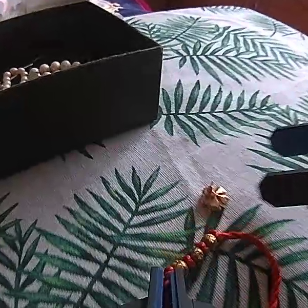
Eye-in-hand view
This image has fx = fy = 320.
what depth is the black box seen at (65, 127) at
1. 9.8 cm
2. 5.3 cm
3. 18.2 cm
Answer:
3
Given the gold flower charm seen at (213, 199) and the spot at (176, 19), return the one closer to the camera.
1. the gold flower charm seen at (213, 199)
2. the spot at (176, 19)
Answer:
1
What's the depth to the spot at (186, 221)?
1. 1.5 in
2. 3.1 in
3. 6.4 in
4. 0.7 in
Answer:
3
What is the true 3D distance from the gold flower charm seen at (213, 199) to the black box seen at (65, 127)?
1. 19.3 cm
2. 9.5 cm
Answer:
2
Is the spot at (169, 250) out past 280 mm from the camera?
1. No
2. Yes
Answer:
1
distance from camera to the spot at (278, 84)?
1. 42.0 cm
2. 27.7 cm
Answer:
2
